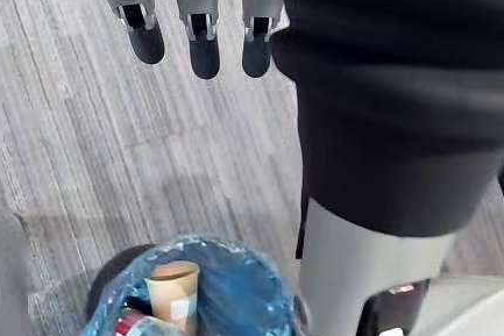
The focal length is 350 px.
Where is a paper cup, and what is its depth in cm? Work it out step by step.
Pixel: (172, 294)
Endpoints: (150, 300), (196, 300)
Span in the image = 196 − 150 = 46 px
Real span ≈ 6.2 cm
Depth = focal length × real span / span in the image = 350 × 6.2 / 46 = 47.2 cm
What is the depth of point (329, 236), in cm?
7.4
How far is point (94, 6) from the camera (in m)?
0.577
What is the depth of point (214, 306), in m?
0.483
